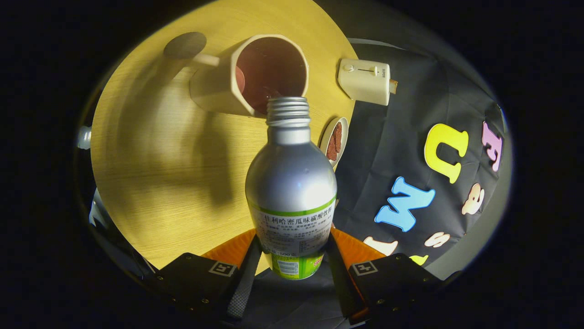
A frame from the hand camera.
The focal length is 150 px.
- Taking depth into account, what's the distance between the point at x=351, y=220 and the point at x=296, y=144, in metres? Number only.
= 0.88
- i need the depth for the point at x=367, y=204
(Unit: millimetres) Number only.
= 768
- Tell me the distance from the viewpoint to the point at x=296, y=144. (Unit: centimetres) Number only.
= 9
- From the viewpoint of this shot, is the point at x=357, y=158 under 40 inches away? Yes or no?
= Yes.
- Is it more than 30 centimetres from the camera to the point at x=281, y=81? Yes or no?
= No.
